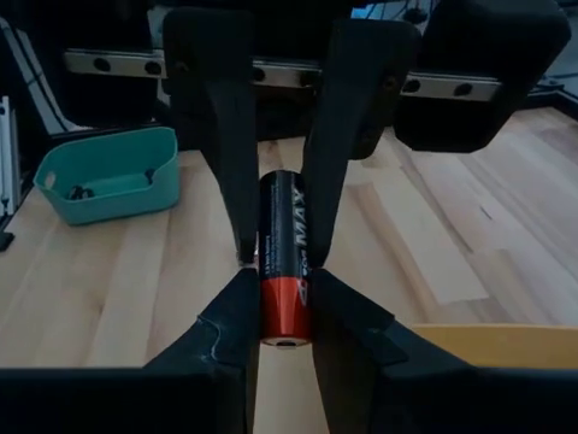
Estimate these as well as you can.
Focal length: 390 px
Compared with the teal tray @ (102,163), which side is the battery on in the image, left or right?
right
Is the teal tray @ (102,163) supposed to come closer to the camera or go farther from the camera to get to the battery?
closer
